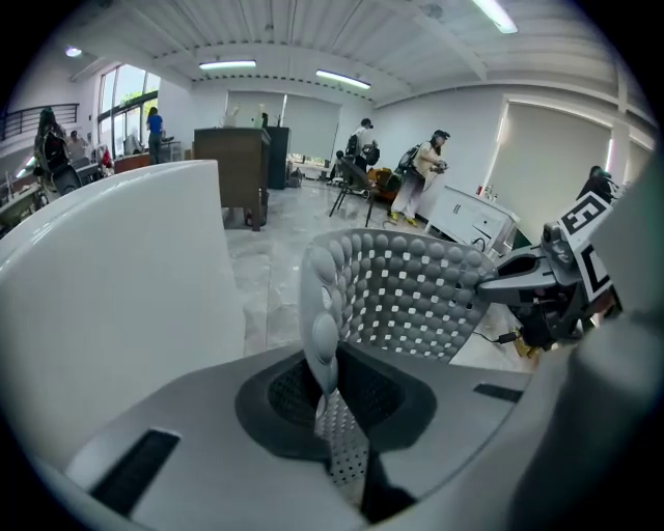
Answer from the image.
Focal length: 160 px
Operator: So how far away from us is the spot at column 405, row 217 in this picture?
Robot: Around 2.636 m.
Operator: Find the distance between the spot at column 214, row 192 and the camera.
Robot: Around 0.277 m.
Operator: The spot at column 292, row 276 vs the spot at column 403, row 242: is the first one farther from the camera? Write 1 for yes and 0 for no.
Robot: 1
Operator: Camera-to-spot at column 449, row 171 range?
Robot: Around 2.094 m.
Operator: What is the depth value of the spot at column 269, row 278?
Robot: Around 0.795 m.
